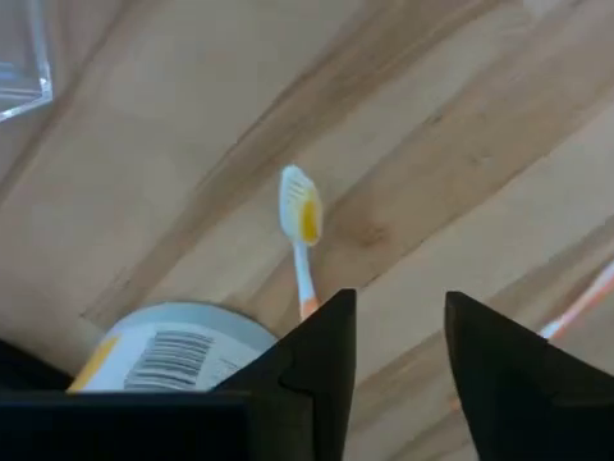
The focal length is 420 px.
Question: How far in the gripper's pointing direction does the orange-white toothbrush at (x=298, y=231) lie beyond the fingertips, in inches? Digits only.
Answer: 2.6

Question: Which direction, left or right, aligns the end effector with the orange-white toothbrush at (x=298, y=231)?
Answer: left

